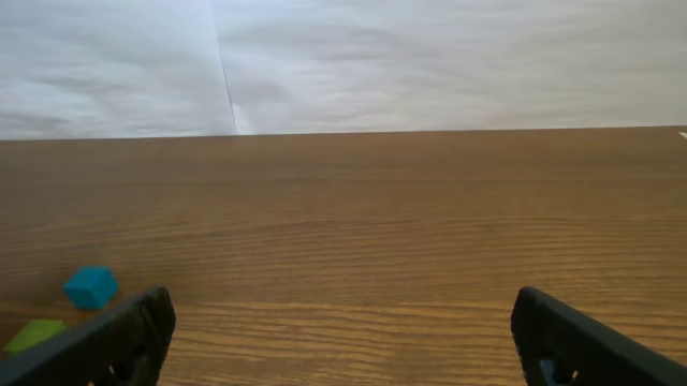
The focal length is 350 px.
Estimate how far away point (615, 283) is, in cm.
32.0
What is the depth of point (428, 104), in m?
0.600
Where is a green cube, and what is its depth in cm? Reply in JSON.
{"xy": [39, 330], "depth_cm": 26.3}
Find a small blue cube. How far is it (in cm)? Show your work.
Position in the image: (91, 284)
Edges: (76, 272), (106, 302)
Span in pixels = √((106 − 76)² + (302 − 272)²) = 42 px
Physical span ≈ 3.9 cm
Depth = focal length × physical span / span in pixels = 350 × 3.9 / 42 = 32.5 cm
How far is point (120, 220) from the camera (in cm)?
43.4
